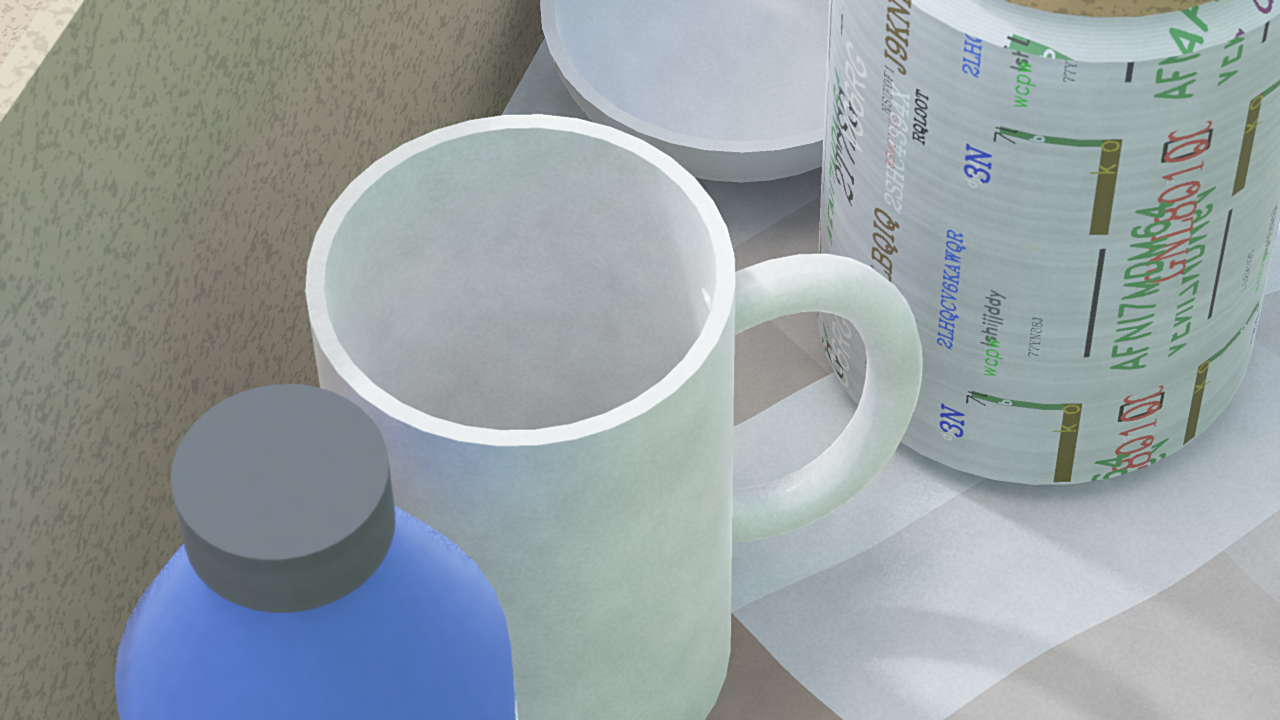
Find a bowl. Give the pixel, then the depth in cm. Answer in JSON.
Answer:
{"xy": [701, 78], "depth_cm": 70.4}

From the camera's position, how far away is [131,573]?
574mm

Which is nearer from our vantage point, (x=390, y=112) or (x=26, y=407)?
(x=26, y=407)

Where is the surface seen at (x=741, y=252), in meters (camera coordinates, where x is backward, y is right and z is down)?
(-0.678, 0.021, -0.023)

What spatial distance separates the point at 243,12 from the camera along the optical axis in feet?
1.804

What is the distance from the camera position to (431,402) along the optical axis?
0.603 meters

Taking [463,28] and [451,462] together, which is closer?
[451,462]

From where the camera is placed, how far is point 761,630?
0.620 meters

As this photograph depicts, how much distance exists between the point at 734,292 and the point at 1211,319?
119 mm

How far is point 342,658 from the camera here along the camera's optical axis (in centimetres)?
45.6

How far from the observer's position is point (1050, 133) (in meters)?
0.554

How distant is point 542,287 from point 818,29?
14.9 cm

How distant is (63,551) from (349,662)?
0.102 meters

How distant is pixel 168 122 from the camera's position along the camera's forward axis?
20.98 inches

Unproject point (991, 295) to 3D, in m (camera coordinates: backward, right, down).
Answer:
(-0.591, 0.064, -0.012)

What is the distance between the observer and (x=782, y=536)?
2.079ft

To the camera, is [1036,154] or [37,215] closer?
[37,215]

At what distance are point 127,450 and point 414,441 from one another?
2.54 inches
